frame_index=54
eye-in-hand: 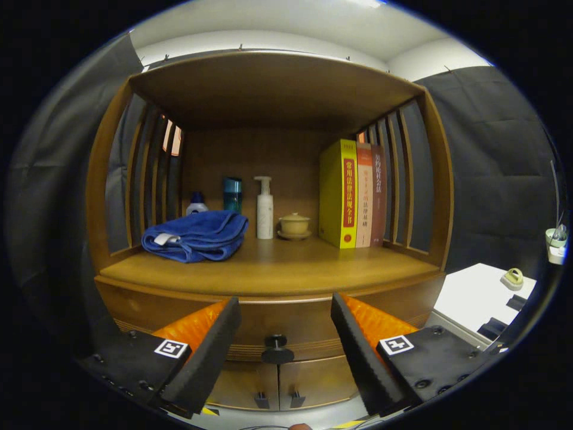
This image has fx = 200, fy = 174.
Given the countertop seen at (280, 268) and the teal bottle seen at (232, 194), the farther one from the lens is the teal bottle.
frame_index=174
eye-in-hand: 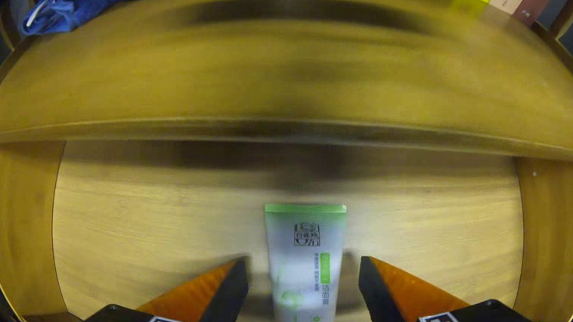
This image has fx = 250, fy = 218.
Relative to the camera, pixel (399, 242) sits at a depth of 14.4 centimetres.
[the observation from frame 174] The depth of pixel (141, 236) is 14.9 centimetres.
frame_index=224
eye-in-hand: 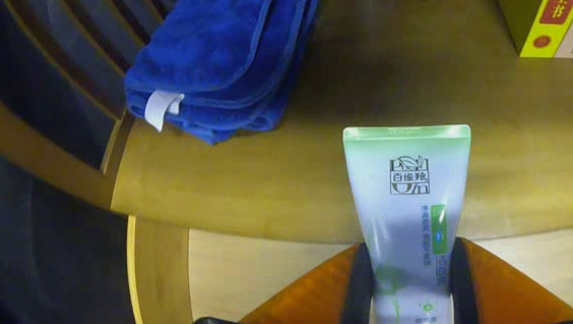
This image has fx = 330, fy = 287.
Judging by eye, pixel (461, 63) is 25.5 centimetres from the camera.
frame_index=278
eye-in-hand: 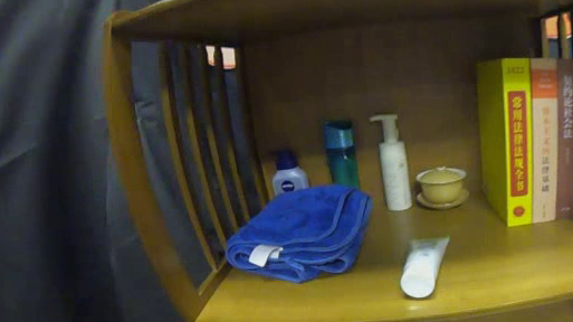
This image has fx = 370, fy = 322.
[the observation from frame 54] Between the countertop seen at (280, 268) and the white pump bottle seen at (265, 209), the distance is 27.8 centimetres.
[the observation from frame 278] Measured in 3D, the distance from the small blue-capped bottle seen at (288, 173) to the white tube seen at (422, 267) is 34.2 centimetres.
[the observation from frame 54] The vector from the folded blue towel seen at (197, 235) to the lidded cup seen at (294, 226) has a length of 26.9 centimetres.
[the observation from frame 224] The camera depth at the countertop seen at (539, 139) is 20.6 centimetres.
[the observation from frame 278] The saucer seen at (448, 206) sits 56.0 centimetres from the camera.
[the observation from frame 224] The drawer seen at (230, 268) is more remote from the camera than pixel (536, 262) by 13.6 centimetres.
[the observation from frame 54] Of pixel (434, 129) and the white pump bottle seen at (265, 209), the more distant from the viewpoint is the white pump bottle seen at (265, 209).
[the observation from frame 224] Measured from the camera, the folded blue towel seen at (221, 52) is 26.4 centimetres away.
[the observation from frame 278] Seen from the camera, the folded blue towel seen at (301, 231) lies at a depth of 47.9 centimetres.
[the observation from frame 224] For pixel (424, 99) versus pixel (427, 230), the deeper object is pixel (424, 99).
